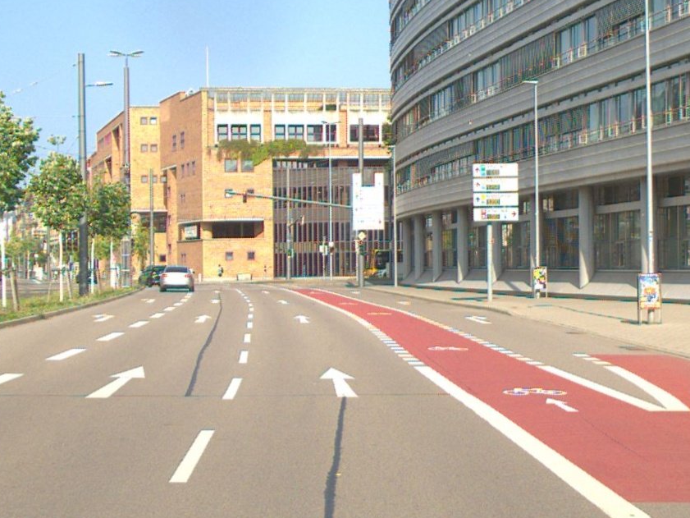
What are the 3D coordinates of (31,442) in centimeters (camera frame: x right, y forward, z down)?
(-270, 1166, 151)

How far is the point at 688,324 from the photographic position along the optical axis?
3195cm

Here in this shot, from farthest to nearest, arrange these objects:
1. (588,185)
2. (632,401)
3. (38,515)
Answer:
(588,185) → (632,401) → (38,515)

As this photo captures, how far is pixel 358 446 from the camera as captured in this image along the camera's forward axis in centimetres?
1148

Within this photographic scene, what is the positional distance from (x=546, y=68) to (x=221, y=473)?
4720 cm

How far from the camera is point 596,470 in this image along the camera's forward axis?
1003cm

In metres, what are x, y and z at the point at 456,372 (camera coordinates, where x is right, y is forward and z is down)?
(1.68, 19.82, 1.62)

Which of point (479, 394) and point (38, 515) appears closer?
point (38, 515)

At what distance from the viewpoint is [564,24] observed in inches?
2085

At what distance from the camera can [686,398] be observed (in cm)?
1568

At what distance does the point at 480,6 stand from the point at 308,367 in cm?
4655

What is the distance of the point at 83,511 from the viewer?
8.51 meters

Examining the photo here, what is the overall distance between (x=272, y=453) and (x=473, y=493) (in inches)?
97.0

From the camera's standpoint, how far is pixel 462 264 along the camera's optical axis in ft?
231

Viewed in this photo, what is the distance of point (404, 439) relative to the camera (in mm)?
11958

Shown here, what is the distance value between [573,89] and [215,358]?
32396mm

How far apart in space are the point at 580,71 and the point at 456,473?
143 ft

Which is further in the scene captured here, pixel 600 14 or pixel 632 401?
pixel 600 14

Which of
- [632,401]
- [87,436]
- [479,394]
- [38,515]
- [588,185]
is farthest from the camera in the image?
[588,185]

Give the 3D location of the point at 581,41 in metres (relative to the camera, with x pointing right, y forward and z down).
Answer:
(9.28, 51.54, -8.15)

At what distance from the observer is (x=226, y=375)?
19.3 meters

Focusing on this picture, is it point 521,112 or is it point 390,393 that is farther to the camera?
point 521,112

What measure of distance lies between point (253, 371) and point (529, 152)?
39.2 meters
